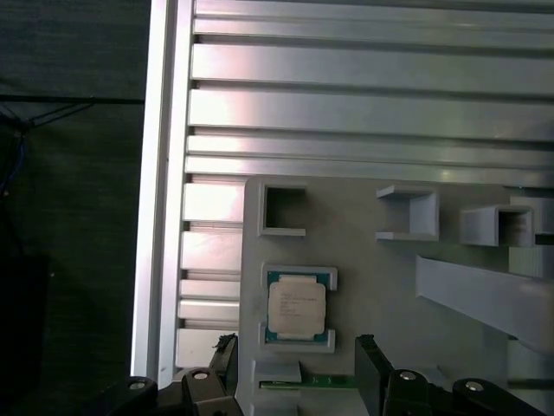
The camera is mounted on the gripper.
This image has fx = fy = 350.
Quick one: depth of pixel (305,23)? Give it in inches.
Close to 11.5in.
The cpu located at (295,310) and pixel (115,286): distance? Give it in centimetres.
101.8cm or so.
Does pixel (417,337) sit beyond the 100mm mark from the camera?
yes
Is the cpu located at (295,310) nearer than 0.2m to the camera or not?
no
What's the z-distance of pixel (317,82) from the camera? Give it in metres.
Somewhere near 0.289m.
